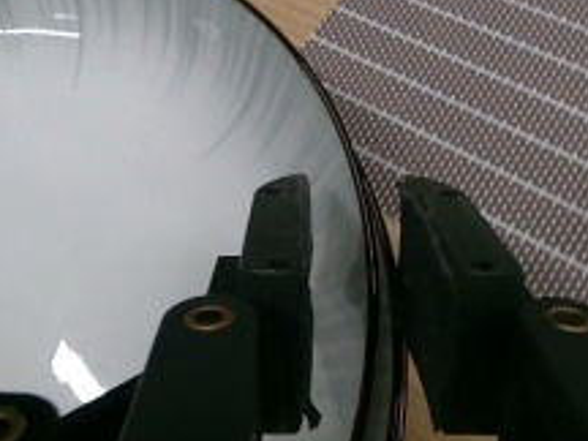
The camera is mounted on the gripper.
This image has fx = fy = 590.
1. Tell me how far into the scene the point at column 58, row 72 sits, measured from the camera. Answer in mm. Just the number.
179
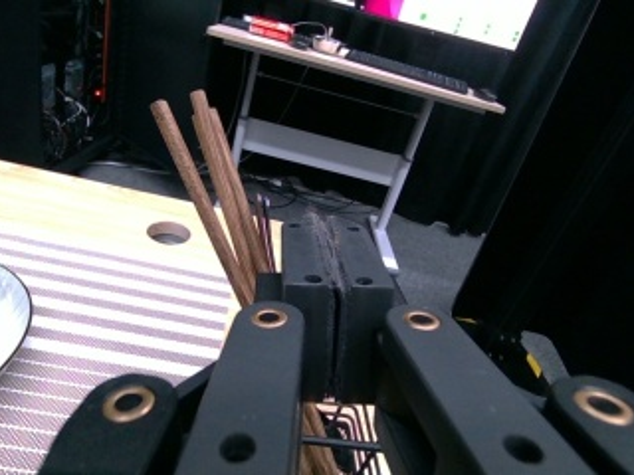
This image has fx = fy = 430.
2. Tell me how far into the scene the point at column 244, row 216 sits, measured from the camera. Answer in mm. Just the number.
209
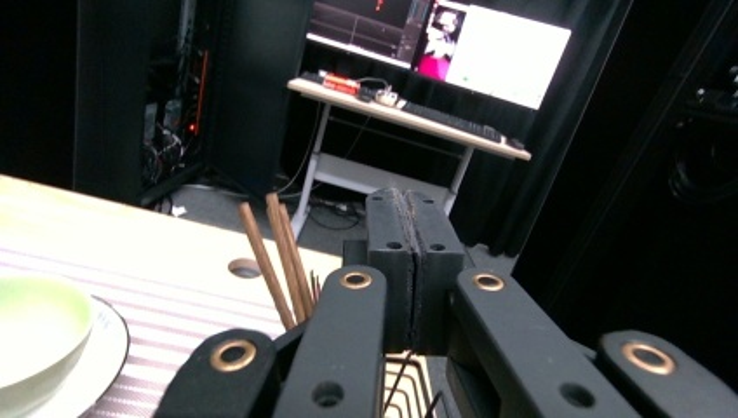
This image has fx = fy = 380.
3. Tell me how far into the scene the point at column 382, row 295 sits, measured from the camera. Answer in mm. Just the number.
68
